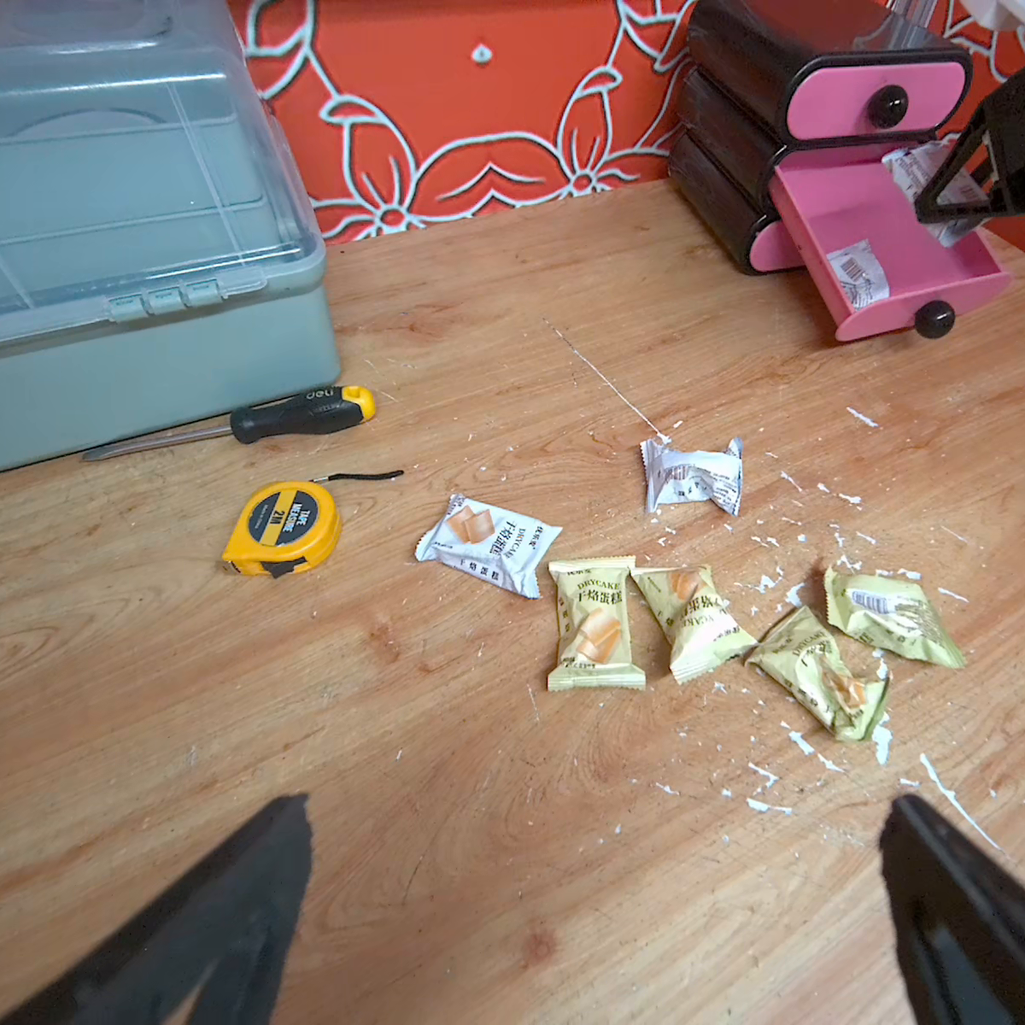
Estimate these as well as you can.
In a left-right flipped copy of this picture, which side would the white packet at x=486, y=539 be on relative to the yellow tape measure at x=286, y=531, left or right? -> Left.
Which way, left or right, should you tell someone standing behind the camera and facing the same way to turn so the screwdriver at x=320, y=411 is straight ahead? -> Left.
If the screwdriver at x=320, y=411 were shoved straight away from the white packet at x=486, y=539, which way would it slide in the camera's view, left or right? -> Left.
